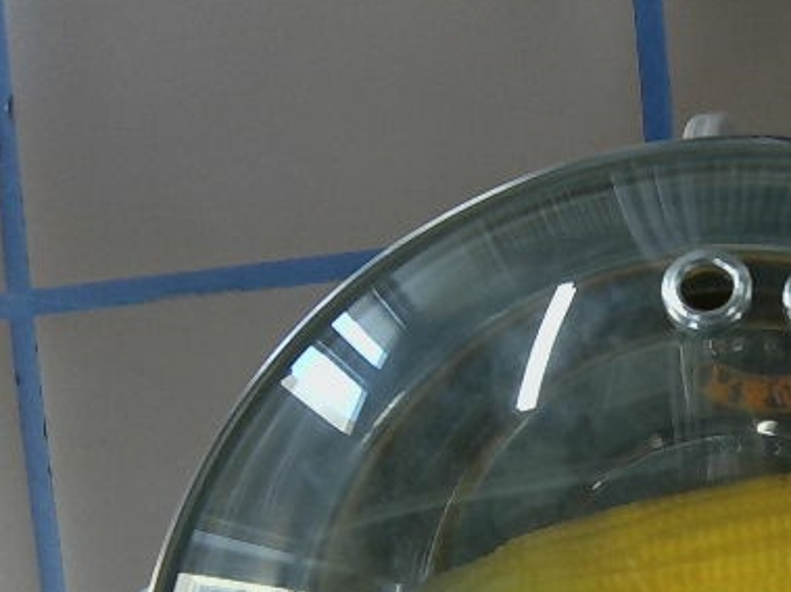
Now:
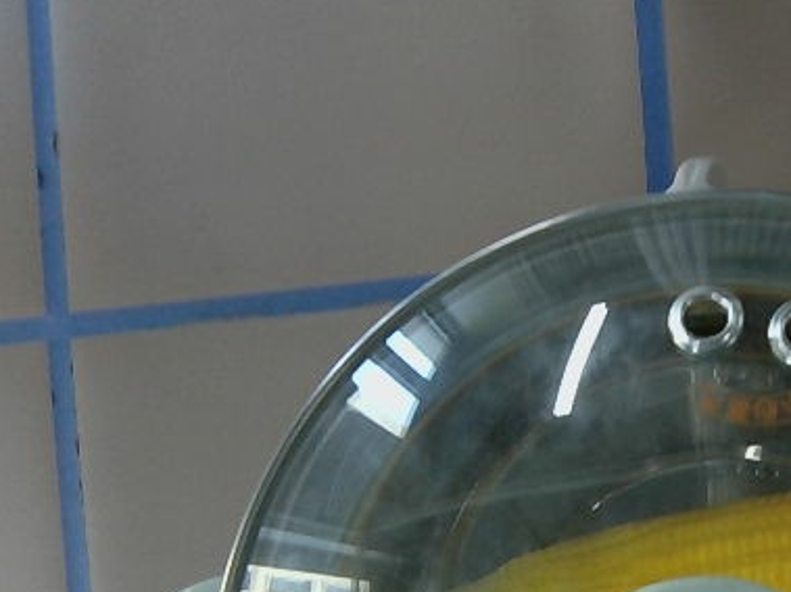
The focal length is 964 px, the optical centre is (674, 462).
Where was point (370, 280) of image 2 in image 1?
[352, 249]
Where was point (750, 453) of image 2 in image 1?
[763, 428]
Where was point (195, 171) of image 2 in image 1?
[161, 135]
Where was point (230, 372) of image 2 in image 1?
[205, 349]
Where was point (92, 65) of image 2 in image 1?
[49, 21]
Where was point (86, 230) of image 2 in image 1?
[47, 199]
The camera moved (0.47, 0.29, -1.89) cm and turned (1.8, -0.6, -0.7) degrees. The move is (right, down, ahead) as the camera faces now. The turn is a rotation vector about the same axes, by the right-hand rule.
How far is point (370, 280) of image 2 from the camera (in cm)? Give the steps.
In image 1: (352, 249)
Lens distortion: small
Corrected for the turn = (352, 249) rotated by (-1.8, 0.6, 0.7) degrees = (368, 277)
Parallax in y = 277 − 280 = -3 px, too small to triangulate
Estimated depth ≈ 36.9 cm
